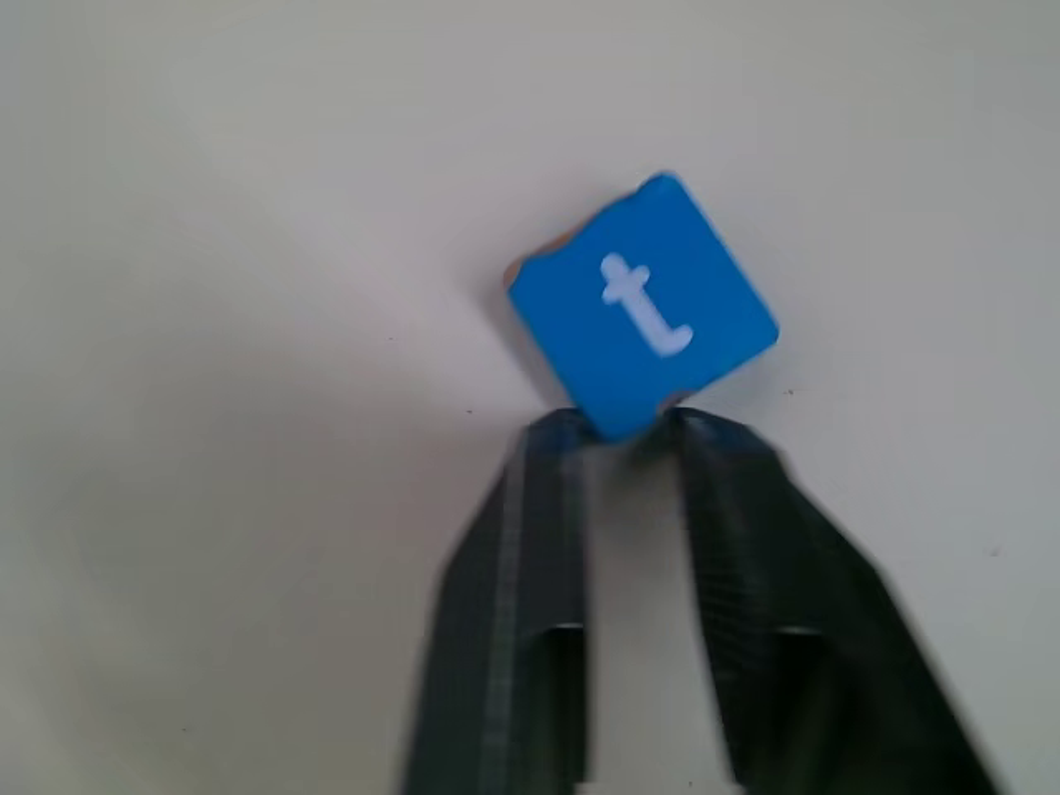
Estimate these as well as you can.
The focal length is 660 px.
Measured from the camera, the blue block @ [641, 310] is 3.7 inches away.
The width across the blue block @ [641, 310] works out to 1.2 inches.
